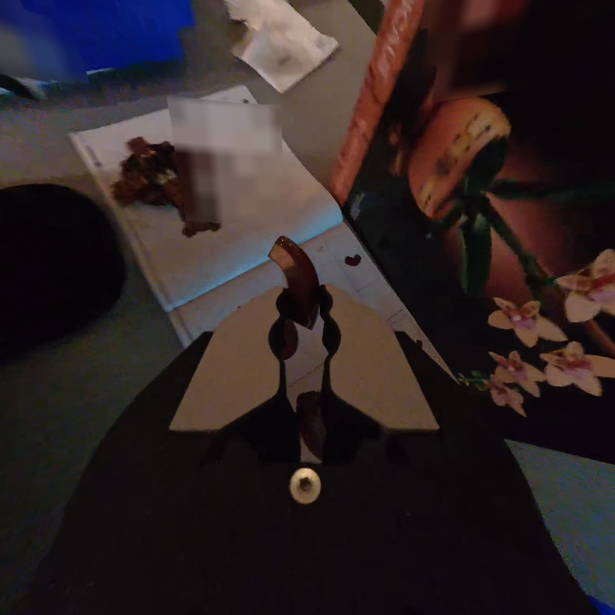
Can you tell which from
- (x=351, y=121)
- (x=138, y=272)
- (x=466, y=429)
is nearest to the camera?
(x=466, y=429)

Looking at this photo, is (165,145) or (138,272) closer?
(138,272)

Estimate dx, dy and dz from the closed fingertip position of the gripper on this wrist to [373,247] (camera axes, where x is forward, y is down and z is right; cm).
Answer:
(9.2, -4.5, 6.2)

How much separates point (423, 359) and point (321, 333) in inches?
5.39

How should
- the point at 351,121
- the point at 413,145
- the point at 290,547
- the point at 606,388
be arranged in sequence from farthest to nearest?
1. the point at 351,121
2. the point at 413,145
3. the point at 606,388
4. the point at 290,547

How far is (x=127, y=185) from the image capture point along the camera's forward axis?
0.723ft

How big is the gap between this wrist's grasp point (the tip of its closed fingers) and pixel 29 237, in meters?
0.222

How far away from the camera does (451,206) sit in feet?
0.488

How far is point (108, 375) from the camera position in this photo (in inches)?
7.37

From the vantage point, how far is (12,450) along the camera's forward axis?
0.168 metres

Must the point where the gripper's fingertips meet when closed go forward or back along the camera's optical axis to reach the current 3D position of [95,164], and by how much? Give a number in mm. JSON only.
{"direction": "forward", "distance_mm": 89}

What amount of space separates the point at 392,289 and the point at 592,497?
23.0cm

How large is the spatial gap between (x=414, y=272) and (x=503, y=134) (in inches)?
3.99

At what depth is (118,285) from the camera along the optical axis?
0.203m

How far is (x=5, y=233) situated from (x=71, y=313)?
3.16 inches

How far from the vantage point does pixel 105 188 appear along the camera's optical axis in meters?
0.228

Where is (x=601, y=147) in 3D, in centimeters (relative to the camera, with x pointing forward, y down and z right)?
(8.9, -5.6, 10.2)

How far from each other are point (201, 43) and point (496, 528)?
1.457 ft

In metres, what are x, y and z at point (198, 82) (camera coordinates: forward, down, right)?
(0.275, -0.240, -0.116)

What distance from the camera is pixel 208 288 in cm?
21.4

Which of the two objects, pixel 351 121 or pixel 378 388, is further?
pixel 351 121

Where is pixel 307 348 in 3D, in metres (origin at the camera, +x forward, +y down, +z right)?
(0.212, 0.034, 0.000)

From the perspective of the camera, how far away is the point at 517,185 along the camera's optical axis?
4.56 inches

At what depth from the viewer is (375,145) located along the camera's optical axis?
178 mm

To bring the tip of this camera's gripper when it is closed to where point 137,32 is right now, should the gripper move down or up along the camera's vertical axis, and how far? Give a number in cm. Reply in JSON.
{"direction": "up", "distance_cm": 24.3}

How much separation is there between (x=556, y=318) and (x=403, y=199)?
0.361 ft

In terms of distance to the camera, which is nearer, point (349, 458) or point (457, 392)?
point (457, 392)
